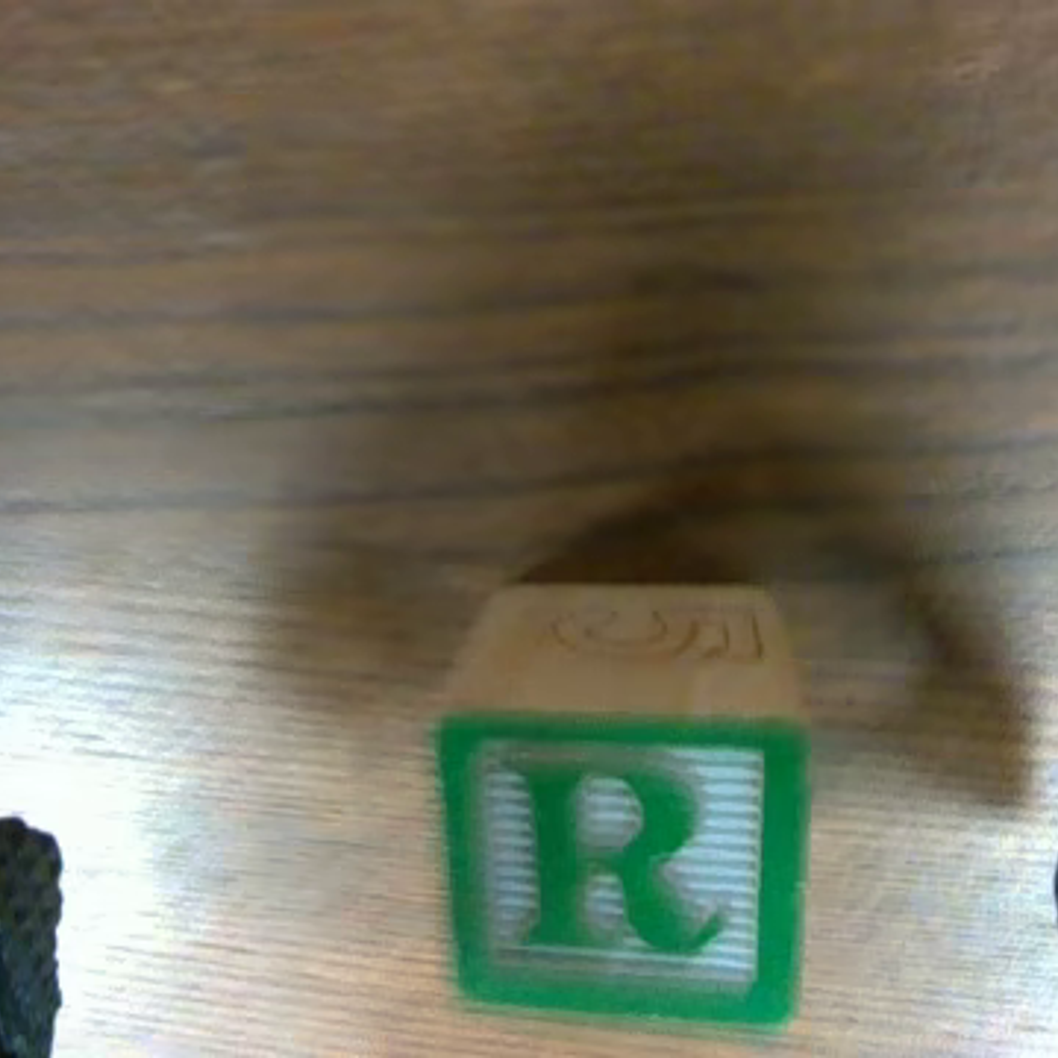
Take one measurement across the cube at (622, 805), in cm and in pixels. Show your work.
Real span ~ 3.0 cm
Edges: (445, 805), (806, 805)
Span in the image = 806 - 445 = 361 px
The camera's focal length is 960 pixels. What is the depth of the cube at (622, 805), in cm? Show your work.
Depth = focal length * real span / span in the image = 960 * 3.0 / 361 = 8.0 cm
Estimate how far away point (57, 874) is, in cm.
8.9
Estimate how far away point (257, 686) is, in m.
0.118
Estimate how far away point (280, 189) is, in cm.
10.1
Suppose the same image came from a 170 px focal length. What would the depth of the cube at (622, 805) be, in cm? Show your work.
Depth = focal length * real span / span in the image = 170 * 3.0 / 361 = 1.4 cm
